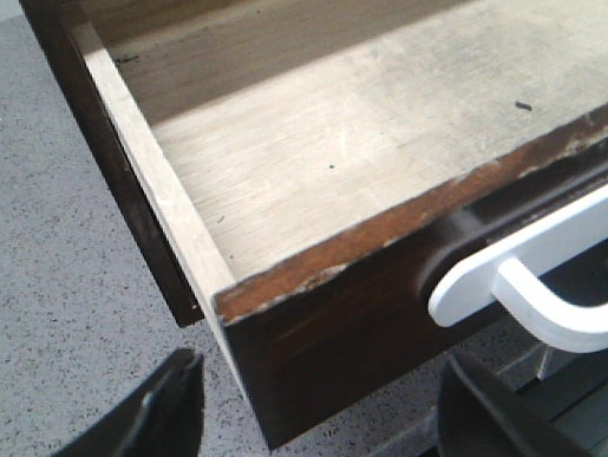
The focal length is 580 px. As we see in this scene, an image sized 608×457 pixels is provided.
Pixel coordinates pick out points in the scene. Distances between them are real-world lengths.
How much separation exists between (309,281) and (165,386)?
49 mm

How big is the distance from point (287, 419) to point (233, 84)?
189mm

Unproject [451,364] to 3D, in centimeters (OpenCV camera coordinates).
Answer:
(2.7, 2.5, 10.6)

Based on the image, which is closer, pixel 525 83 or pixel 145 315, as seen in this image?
pixel 525 83

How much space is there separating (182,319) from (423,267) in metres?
0.23

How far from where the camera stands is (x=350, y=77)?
311mm

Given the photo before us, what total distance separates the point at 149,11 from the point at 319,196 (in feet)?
0.46

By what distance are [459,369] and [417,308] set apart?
0.210 ft

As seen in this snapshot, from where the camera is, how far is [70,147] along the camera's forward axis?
489mm

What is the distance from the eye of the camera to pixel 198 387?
109mm

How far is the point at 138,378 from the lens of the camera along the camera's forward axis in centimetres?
33.4

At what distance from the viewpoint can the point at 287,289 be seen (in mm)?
134

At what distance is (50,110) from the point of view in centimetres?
52.8

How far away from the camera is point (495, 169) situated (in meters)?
0.15

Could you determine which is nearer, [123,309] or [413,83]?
[413,83]

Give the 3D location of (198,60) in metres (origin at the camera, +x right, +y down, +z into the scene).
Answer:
(-0.056, -0.089, 0.313)

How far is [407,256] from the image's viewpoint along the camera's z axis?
147 mm

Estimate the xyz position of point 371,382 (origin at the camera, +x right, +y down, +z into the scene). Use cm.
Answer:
(2.1, 4.8, 18.3)

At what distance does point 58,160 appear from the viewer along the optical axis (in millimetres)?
478

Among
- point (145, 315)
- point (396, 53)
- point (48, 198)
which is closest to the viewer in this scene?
point (396, 53)

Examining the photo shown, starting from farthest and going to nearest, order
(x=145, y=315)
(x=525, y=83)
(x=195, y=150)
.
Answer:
(x=145, y=315) > (x=525, y=83) > (x=195, y=150)

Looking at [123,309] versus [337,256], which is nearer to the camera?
[337,256]

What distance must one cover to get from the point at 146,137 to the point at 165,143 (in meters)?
0.09
